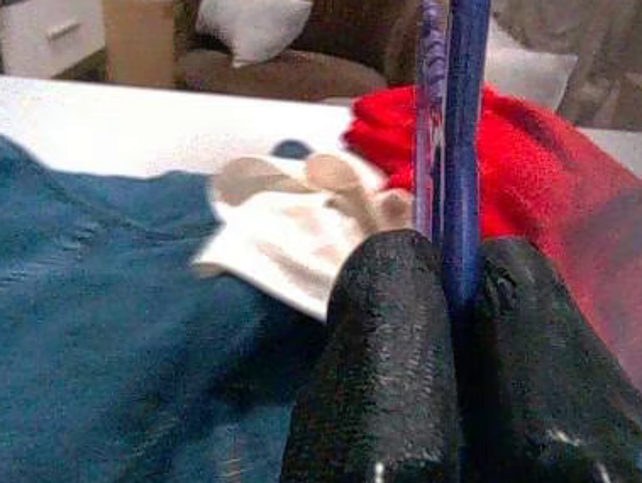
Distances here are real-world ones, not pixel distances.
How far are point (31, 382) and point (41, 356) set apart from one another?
1.2 cm

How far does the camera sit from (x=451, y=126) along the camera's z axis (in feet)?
0.271

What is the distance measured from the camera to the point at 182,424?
240 millimetres

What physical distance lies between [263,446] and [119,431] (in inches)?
1.88

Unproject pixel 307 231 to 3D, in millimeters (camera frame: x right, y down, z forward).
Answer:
(-6, -4, 318)

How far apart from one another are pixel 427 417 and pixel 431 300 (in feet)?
0.055

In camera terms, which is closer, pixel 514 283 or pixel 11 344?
pixel 514 283

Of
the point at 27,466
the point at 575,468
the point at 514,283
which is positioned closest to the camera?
the point at 575,468

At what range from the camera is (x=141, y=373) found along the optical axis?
0.252 metres

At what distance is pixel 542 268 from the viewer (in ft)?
0.260

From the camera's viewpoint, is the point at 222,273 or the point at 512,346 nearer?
the point at 512,346

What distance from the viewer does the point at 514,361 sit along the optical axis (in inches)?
2.58

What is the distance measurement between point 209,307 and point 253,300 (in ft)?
0.056

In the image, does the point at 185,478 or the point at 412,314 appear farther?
the point at 185,478

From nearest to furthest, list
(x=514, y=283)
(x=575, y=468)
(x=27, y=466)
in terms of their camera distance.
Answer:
(x=575, y=468), (x=514, y=283), (x=27, y=466)

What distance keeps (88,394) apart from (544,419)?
21.0 centimetres

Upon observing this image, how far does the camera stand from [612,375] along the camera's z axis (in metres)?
0.064

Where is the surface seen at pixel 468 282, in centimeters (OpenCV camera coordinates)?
(1.8, 0.5, 8.1)

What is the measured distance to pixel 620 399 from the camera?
62 mm

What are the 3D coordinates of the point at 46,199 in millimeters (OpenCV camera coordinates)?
(-117, -18, 307)

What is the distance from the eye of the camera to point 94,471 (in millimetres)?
222

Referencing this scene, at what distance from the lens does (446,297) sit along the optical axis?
8.2 centimetres

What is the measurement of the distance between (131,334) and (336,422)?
8.62 inches
